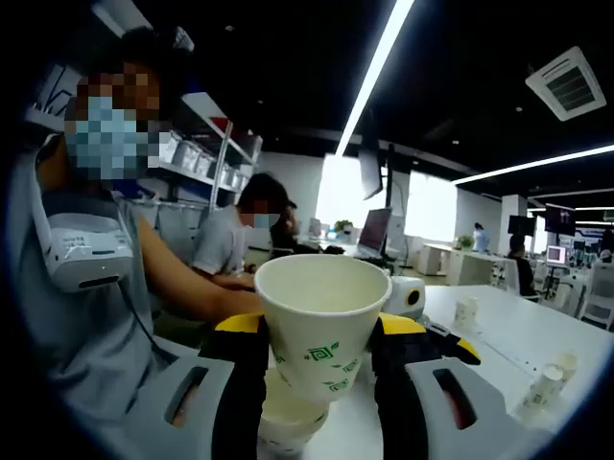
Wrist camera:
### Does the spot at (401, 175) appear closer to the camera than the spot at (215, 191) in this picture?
no

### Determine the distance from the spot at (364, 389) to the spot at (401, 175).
17.4 ft

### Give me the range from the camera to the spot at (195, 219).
6.2 ft

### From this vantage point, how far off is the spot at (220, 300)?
1.2 ft

